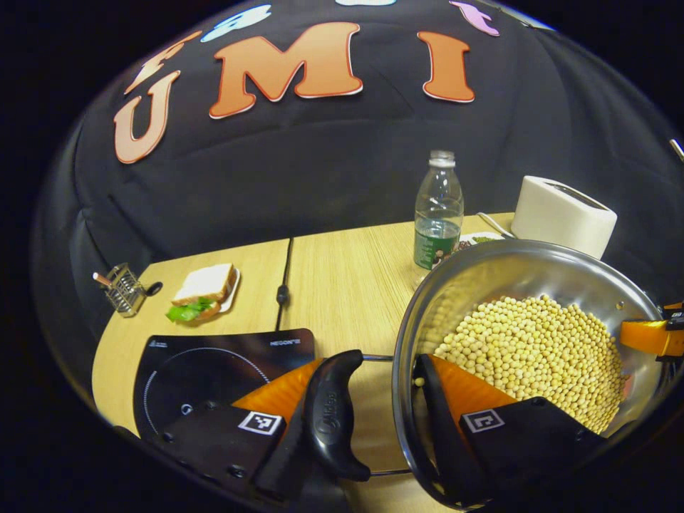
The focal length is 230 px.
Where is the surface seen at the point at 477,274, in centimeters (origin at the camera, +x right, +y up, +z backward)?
(11.7, -1.8, -17.3)

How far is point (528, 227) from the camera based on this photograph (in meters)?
0.323

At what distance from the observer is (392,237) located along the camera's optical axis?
49.2 cm

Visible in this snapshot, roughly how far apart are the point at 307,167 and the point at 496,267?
1.573 ft

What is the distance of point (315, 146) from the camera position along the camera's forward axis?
0.478 meters

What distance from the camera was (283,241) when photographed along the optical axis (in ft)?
1.830

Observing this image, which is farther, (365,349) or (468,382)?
(365,349)

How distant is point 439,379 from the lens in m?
0.095

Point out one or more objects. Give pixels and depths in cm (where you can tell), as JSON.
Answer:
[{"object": "wooden table", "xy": [341, 277], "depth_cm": 39.2}, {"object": "black induction cooktop", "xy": [211, 370], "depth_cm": 19.4}, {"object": "water bottle", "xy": [437, 214]}, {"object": "plate", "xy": [231, 296], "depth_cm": 37.3}, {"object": "steel pot", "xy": [519, 251], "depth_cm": 17.1}, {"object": "wire holder", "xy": [124, 288]}]

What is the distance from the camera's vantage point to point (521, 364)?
0.419 feet

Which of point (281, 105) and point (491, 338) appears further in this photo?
point (281, 105)

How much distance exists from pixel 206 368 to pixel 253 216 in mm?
471

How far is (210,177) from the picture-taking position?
0.491 metres

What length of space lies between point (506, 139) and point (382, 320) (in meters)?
0.624

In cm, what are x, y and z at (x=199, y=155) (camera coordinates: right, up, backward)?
(-37.5, 29.0, -44.7)

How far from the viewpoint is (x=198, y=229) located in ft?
1.905

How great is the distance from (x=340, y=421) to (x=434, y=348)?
120 millimetres

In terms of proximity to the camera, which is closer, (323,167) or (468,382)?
(468,382)
